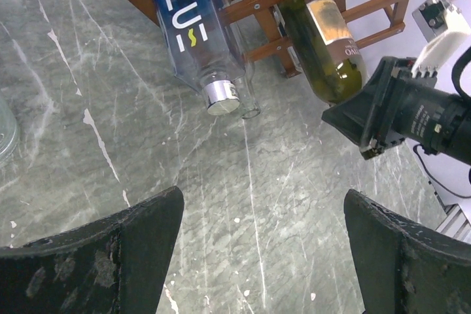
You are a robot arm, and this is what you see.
Q1. To push the bottle at <316, 27> away from the gripper, which side of it should your hand go on, left or right, as seen from the camera?
A. left
B. right
A1. A.

Q2. To tow the bottle at <316, 27> farther from the silver cap at <220, 93>, which way should the robot drag it, left or right?
A. left
B. right
A2. B.

Q3. If the gripper and the silver cap at <220, 93> were listed in the camera's left-to-right order, would the silver cap at <220, 93> come first?
A. no
B. yes
A3. B.

